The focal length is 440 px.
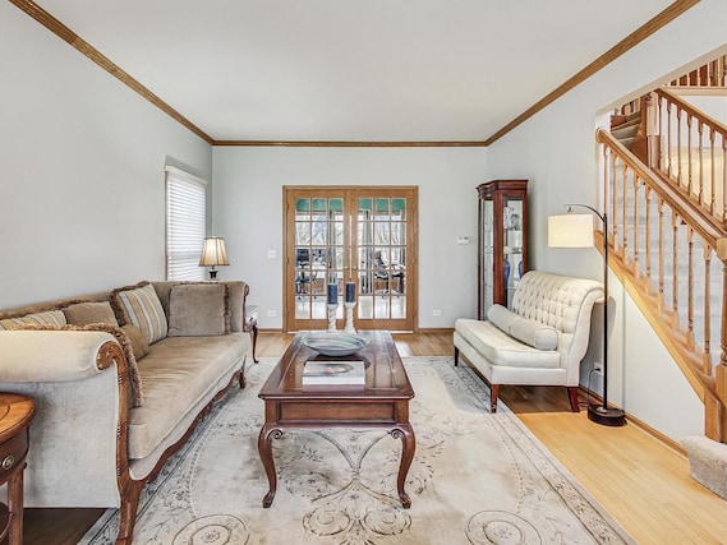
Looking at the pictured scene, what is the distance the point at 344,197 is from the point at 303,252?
950 millimetres

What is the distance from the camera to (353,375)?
7.30 feet

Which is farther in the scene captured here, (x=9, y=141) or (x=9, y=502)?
(x=9, y=141)

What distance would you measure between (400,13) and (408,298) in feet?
13.3

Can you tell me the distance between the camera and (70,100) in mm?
2992

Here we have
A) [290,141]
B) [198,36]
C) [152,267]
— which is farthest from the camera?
[290,141]

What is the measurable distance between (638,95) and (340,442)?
10.4 ft

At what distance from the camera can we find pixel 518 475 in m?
2.41

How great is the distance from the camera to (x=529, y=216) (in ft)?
16.2

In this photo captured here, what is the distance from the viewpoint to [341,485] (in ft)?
7.50

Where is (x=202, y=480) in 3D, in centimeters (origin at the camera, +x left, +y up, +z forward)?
(85, -110, 232)

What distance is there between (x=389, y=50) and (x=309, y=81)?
89cm

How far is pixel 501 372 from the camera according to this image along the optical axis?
3293 millimetres

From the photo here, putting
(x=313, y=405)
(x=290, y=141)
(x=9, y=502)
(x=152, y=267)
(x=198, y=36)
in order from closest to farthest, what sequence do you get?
(x=9, y=502) < (x=313, y=405) < (x=198, y=36) < (x=152, y=267) < (x=290, y=141)

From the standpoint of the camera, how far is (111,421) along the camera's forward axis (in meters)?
1.74

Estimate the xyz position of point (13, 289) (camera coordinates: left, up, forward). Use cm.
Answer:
(199, -9, 247)

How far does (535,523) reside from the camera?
6.51 feet

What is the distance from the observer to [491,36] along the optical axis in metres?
3.06

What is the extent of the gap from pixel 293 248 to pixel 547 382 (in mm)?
3854

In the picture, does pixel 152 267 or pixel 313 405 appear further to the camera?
pixel 152 267

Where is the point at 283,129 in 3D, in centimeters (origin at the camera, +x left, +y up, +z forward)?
(98, 174, 538)

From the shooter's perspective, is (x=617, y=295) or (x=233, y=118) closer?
(x=617, y=295)

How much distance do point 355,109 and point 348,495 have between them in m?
3.72
